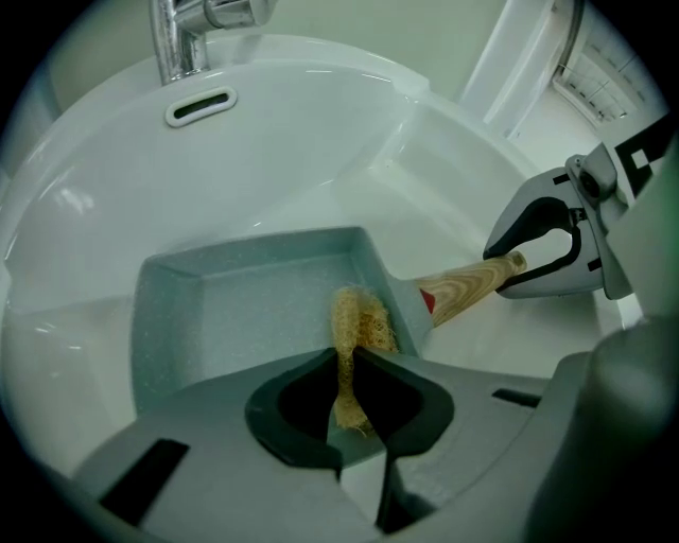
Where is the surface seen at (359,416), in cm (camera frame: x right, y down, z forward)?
(1.4, 10.6, 9.3)

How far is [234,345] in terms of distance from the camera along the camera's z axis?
104 mm

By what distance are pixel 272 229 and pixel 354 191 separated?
11.7cm

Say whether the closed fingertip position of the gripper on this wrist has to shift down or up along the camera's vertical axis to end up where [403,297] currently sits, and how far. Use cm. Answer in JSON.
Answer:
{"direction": "up", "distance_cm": 3.4}

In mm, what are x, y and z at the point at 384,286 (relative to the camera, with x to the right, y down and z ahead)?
(34, 12, 120)

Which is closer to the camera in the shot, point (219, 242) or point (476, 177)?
point (219, 242)

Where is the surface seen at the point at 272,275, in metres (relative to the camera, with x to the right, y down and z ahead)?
(-0.060, 0.004, 0.134)

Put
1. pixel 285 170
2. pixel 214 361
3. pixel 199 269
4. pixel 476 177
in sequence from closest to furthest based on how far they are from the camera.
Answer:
pixel 214 361, pixel 199 269, pixel 285 170, pixel 476 177

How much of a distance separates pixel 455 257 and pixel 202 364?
0.949ft

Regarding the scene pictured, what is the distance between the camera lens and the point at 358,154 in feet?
0.627

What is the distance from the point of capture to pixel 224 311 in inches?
4.44

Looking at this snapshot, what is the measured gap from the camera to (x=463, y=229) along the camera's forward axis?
0.202 m

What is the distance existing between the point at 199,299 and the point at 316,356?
0.113m

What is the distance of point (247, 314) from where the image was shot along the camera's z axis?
0.381ft

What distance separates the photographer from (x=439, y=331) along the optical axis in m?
0.140

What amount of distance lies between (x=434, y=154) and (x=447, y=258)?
0.170m

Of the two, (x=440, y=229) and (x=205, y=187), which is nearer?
(x=205, y=187)

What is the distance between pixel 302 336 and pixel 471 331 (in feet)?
0.595

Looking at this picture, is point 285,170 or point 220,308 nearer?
point 220,308

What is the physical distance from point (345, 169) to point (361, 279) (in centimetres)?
15.4

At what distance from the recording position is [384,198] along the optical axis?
0.203m

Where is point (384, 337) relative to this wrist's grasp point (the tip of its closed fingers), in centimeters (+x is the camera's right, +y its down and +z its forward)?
(2.6, -0.2, 0.4)

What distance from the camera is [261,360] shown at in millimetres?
104

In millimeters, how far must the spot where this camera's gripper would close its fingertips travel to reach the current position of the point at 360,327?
14

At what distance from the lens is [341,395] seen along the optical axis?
0.094 m

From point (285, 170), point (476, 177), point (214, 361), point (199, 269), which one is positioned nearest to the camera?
point (214, 361)

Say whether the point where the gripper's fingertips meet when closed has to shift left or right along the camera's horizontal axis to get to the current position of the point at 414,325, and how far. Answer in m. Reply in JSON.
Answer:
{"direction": "right", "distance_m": 0.044}
